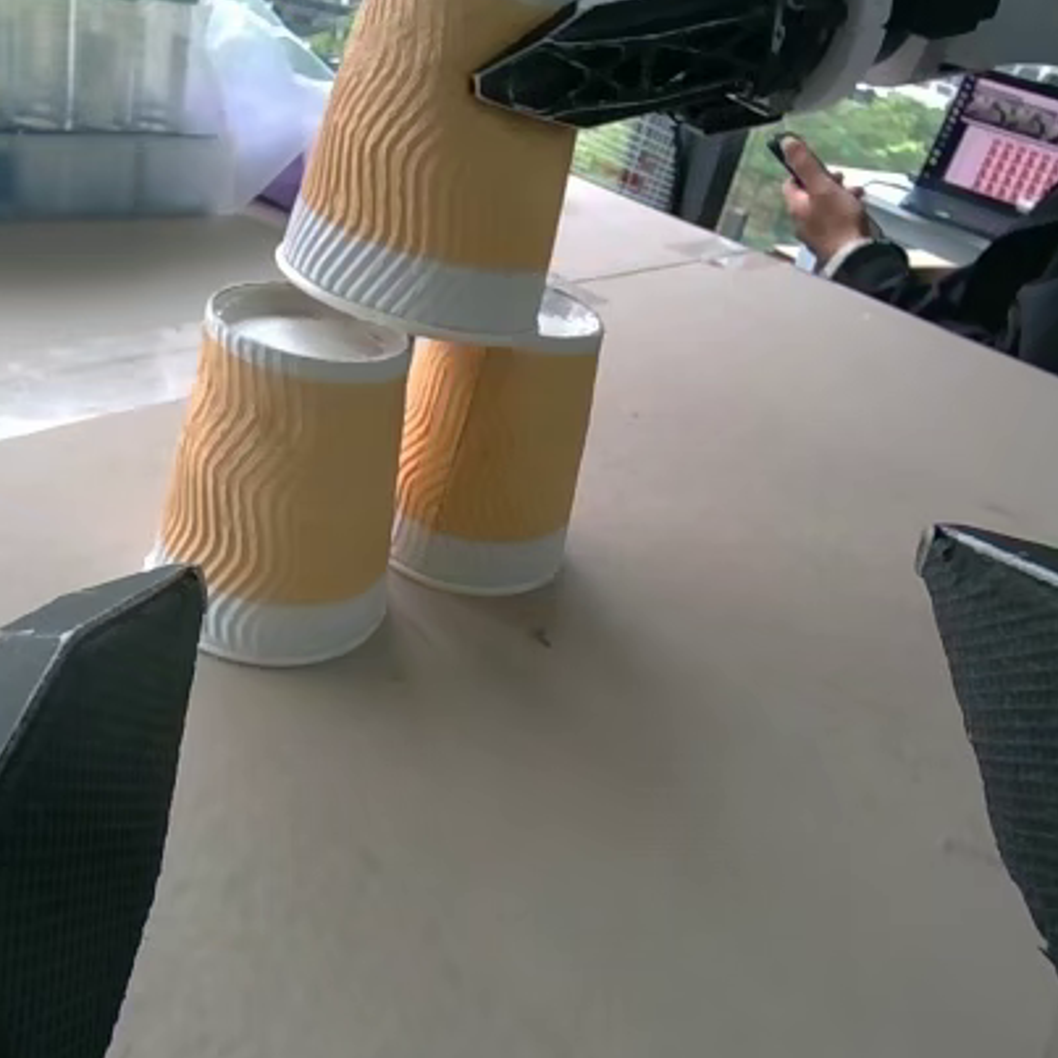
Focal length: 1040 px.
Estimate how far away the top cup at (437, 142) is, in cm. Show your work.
Real size ≈ 5.9 cm
Edge pixels: (330, 107), (564, 185)
Size in pixels = √((564 - 330)² + (185 - 107)²) = 247 px
Depth = focal length × real size / size in pixels = 1040 × 5.9 / 247 = 24.8 cm
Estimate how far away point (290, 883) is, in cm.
20.9
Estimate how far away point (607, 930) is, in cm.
21.9
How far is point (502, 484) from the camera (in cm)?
31.0
